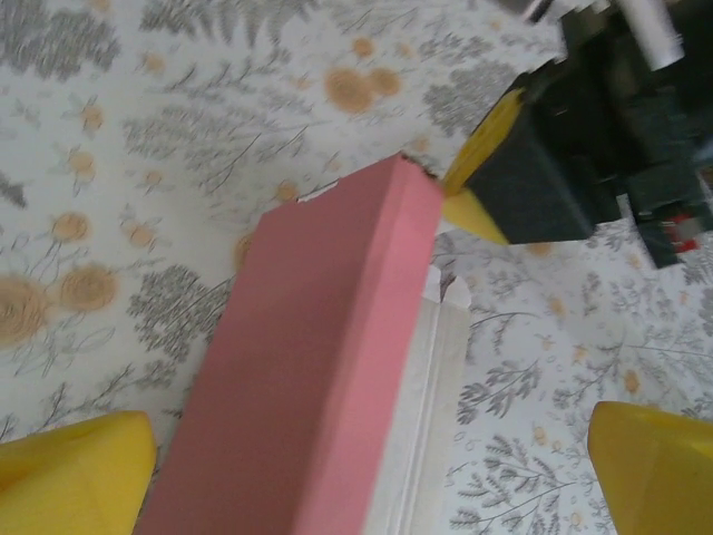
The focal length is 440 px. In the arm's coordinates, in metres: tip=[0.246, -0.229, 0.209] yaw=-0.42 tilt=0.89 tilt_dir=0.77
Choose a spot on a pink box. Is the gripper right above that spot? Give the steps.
Pink box: pixel (275, 451)
Spot straight below the gripper: (282, 429)
Offset right in the image ~ -0.001 m
Offset up in the image ~ -0.008 m
Image right, in the arm's axes = (cos(yaw), sin(yaw)) = (cos(-0.42), sin(-0.42)) = (0.913, -0.408)
Image up, in the arm's axes = (-sin(yaw), cos(yaw)) = (0.408, 0.913)
Move = offset right * image right + offset up * image up = -0.001 * (0.913, -0.408) + (-0.008) * (0.408, 0.913) = (-0.004, -0.007) m
New position = tip + move = (0.246, -0.229) + (-0.004, -0.007) = (0.242, -0.236) m
Length of the move = sqrt((-0.004)**2 + (-0.007)**2) = 0.008 m
Lined up (within 0.02 m)? 0.008 < 0.02, so yes
